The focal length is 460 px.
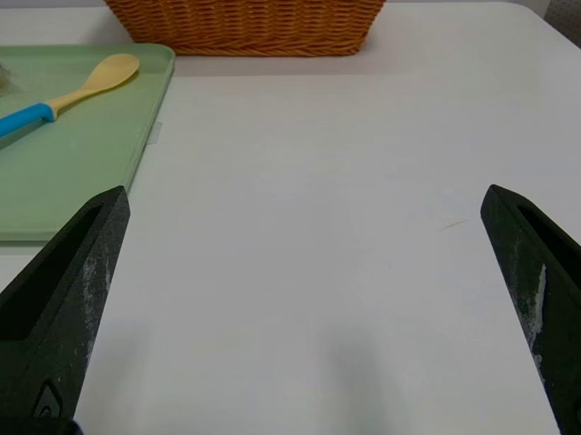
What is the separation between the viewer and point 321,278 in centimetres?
24.2

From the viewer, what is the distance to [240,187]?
0.978 feet

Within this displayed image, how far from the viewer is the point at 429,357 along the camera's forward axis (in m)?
0.21

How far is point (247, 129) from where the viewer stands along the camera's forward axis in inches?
13.81

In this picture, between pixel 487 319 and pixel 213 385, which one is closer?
pixel 213 385

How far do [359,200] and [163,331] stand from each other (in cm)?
14.2

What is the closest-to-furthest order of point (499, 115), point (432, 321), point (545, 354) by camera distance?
point (545, 354), point (432, 321), point (499, 115)

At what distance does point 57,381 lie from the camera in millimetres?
73

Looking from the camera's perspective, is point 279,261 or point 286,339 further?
point 279,261

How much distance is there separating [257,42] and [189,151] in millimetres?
169

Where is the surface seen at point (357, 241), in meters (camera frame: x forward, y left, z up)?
(0.262, -0.038, -0.014)

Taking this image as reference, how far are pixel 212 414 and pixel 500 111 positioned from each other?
320mm

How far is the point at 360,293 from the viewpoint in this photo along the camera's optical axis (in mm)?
236

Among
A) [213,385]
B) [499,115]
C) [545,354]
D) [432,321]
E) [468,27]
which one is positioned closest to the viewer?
[545,354]

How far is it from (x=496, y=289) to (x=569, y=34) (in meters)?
0.83

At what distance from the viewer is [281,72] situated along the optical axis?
42.8cm

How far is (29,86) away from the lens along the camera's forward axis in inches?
15.44

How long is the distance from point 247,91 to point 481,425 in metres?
0.31

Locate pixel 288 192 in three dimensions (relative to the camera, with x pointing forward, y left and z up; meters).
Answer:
(0.295, 0.002, 0.016)

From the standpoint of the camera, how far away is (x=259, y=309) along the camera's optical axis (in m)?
0.23

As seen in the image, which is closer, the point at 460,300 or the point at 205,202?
the point at 460,300

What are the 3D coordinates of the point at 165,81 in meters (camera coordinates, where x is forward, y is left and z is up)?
(0.393, 0.108, 0.118)

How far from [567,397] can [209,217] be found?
21.8 cm
